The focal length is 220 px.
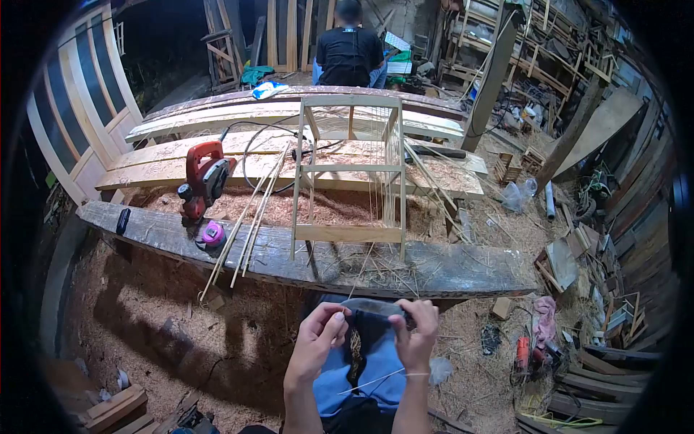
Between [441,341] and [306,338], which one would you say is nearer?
[306,338]

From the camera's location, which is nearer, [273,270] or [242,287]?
[273,270]

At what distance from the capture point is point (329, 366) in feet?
1.379

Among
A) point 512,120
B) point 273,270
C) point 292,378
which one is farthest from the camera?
point 512,120

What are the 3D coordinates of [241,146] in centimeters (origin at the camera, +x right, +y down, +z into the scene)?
(-39.0, -27.0, 71.1)

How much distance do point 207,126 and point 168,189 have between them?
66.4 centimetres

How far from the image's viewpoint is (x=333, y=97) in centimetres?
43.1

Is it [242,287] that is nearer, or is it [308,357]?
[308,357]

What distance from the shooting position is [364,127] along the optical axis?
592 mm

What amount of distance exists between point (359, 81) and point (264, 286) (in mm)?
1474

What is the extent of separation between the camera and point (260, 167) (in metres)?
0.661

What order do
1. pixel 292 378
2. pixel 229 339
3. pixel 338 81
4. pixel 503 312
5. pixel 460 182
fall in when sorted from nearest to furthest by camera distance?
1. pixel 292 378
2. pixel 460 182
3. pixel 229 339
4. pixel 503 312
5. pixel 338 81

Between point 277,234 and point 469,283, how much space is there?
0.471 metres

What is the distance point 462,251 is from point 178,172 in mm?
995

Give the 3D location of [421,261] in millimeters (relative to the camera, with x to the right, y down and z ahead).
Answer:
(170, 95, 486)

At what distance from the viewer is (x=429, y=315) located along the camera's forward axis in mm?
322

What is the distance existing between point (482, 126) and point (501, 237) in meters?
0.712

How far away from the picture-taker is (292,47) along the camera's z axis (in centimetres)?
247.2

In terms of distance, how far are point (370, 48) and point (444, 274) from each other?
4.809 ft

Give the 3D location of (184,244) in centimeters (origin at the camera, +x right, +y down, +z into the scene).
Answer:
(-43.6, 6.4, 47.5)

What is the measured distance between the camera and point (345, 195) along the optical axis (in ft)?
3.693

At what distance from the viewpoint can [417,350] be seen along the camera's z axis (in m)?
0.296

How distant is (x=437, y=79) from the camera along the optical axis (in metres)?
2.433
